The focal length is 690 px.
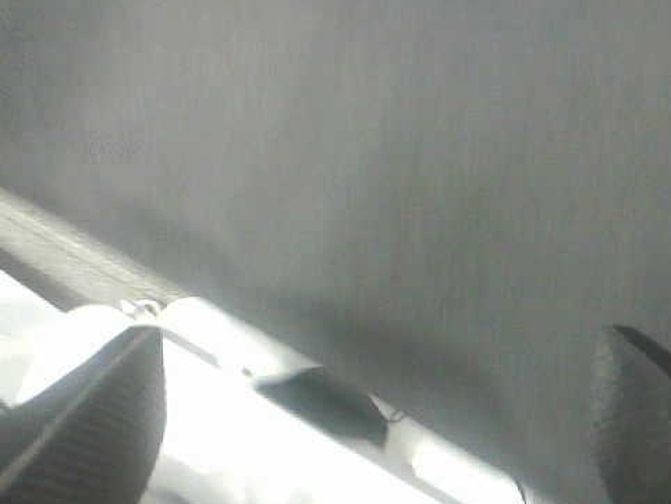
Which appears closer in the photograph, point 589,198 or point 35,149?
point 589,198

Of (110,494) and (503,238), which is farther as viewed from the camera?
(503,238)

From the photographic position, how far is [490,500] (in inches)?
14.62

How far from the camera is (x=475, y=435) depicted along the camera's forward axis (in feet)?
1.226

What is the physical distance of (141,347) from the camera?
0.109 m

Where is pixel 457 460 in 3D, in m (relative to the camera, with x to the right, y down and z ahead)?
(0.065, 0.110, 0.378)

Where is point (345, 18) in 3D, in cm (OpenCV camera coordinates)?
(0.6, -14.2, 41.5)

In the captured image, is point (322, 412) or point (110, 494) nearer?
point (110, 494)

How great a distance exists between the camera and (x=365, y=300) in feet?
1.312

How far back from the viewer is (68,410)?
9.1 centimetres

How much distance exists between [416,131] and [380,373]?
0.454 feet

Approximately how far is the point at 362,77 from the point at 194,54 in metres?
0.118

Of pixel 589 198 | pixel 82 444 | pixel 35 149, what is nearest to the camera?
pixel 82 444

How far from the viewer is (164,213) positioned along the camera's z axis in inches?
17.79

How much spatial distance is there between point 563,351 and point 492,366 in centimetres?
3.8

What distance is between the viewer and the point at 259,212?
428mm

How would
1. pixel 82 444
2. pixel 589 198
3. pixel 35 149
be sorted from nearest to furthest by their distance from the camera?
pixel 82 444 → pixel 589 198 → pixel 35 149

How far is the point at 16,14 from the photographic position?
0.506 meters

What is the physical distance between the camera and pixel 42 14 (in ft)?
1.632

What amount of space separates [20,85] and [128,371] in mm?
460

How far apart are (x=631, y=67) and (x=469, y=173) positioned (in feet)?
0.329

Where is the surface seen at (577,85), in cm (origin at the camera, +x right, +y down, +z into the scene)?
(12.9, -8.9, 36.1)

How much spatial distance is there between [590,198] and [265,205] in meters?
0.190
